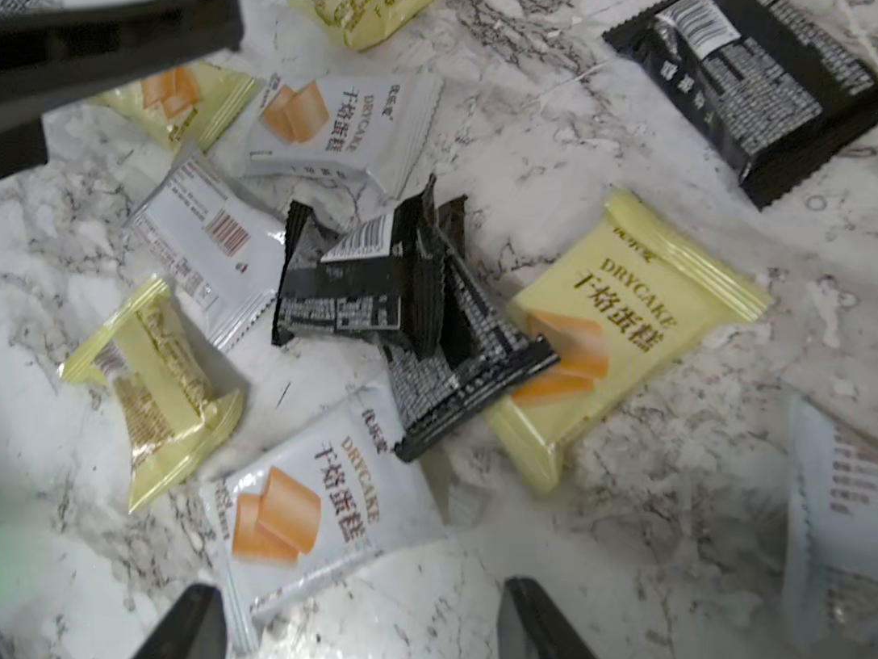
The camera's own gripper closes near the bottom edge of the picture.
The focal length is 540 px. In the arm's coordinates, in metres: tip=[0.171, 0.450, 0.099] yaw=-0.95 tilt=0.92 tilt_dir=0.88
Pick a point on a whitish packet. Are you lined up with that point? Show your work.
Whitish packet: pixel (328, 503)
Where the gripper would land if lowered vertically: (452, 597)
Error right in the image ≈ -0.036 m
Error up in the image ≈ 0.026 m
Image right, in the arm's axes = (cos(yaw), sin(yaw)) = (cos(-0.95), sin(-0.95)) = (0.582, -0.813)
Image up, in the arm's axes = (-sin(yaw), cos(yaw)) = (0.813, 0.582)
Move = error right × image right + error up × image up = -0.036 × (0.582, -0.813) + 0.026 × (0.813, 0.582) = (0.000, 0.044) m
Goal = tip + move = (0.171, 0.450) + (0.000, 0.044) = (0.171, 0.494) m
Length of the move = √(0.000² + 0.044²) = 0.044 m
Lined up (within 0.02 m)? 0.044 ≥ 0.02, so no
